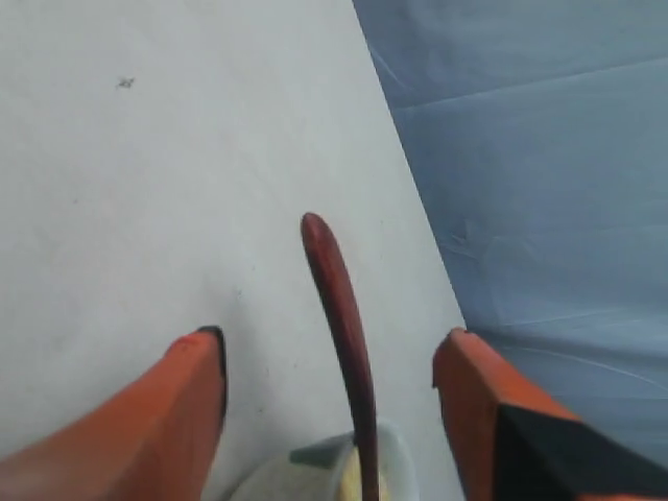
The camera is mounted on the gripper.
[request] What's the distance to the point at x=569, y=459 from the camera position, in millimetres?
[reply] 69 mm
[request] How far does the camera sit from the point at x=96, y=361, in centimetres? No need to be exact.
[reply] 14 cm
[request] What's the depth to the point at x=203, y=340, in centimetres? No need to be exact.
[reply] 10 cm
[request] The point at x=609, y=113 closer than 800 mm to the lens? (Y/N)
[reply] Y
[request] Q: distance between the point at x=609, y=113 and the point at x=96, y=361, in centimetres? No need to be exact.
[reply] 56 cm
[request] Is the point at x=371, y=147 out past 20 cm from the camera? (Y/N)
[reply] Y
